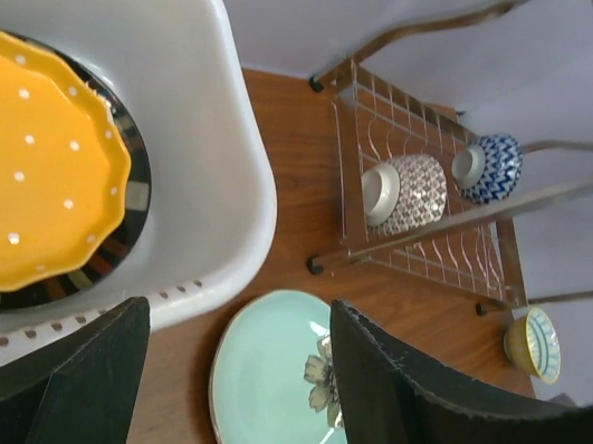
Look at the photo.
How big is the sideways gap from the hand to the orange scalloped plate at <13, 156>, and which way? My estimate is 18 cm left.
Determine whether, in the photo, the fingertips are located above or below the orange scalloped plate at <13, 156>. In the photo, the fingertips are below the orange scalloped plate at <13, 156>.
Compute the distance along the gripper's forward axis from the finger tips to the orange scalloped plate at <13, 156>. Around 18 cm to go.
